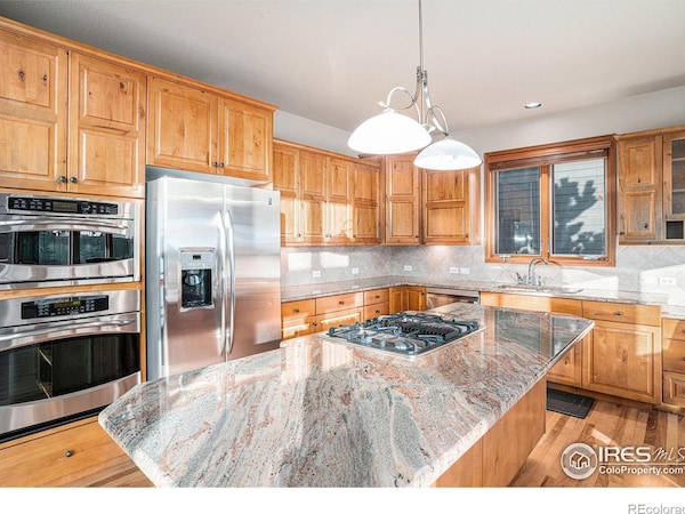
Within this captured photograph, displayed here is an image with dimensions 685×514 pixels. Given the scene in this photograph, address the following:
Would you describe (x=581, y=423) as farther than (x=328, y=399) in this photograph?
Yes

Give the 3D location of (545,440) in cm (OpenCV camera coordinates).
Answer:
(138, 125, 274)

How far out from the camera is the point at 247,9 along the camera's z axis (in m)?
2.28

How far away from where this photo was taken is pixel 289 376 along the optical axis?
4.49 ft

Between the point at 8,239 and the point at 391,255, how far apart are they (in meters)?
4.18

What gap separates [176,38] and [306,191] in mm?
1729

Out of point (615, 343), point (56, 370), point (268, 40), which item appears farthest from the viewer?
point (615, 343)

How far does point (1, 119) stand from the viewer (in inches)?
78.7

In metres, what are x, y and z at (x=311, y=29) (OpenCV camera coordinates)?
(-0.20, -1.42, 2.49)

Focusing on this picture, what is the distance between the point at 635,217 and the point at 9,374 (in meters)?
4.53

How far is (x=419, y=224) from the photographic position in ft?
15.5

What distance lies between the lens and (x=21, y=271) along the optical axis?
204 cm

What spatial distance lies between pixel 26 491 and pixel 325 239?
3231 mm

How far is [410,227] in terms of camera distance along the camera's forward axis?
15.6 ft

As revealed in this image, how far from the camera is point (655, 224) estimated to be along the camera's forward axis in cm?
334

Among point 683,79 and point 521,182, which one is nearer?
point 683,79

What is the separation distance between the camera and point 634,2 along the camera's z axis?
226 centimetres

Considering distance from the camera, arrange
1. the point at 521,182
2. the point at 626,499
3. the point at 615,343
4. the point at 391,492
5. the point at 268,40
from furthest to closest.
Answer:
the point at 521,182 → the point at 615,343 → the point at 268,40 → the point at 626,499 → the point at 391,492

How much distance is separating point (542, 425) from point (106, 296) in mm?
2676

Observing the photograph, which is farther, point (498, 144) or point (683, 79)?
point (498, 144)

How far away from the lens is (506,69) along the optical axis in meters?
3.07

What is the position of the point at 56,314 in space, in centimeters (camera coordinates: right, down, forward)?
(-156, 31, 215)

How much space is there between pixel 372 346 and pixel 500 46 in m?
2.27
